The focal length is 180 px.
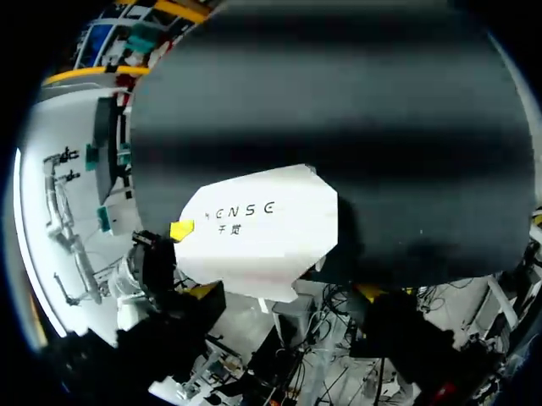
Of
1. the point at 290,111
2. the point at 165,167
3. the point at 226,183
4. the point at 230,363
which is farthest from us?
the point at 230,363

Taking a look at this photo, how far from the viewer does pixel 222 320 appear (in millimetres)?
2038

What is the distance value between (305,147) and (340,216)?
0.109 meters

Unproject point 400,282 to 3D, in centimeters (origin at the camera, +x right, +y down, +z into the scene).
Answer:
(19.3, 10.8, 22.9)

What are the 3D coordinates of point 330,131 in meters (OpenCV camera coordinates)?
(0.065, -0.116, 0.215)

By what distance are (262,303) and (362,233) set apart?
1.533 meters

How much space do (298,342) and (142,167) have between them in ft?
4.352

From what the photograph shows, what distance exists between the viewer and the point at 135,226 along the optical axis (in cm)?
208.9

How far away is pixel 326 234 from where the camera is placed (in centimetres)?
17.1

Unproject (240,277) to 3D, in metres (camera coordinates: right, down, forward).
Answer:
(-0.048, 0.069, 0.189)

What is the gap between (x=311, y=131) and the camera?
8.89 inches

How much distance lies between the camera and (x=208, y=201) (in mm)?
271

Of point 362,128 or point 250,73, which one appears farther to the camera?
point 250,73

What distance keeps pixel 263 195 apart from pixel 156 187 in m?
0.410

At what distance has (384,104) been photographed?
0.172 meters

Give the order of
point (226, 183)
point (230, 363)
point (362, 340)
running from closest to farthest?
point (226, 183) → point (362, 340) → point (230, 363)

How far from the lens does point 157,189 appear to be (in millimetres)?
425

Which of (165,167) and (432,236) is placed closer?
(432,236)

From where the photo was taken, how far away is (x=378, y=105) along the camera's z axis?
0.176 metres

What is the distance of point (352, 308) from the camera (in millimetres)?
86

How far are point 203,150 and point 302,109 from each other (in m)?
0.210

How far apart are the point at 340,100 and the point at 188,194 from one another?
1.170 ft

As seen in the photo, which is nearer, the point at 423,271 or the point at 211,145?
the point at 423,271
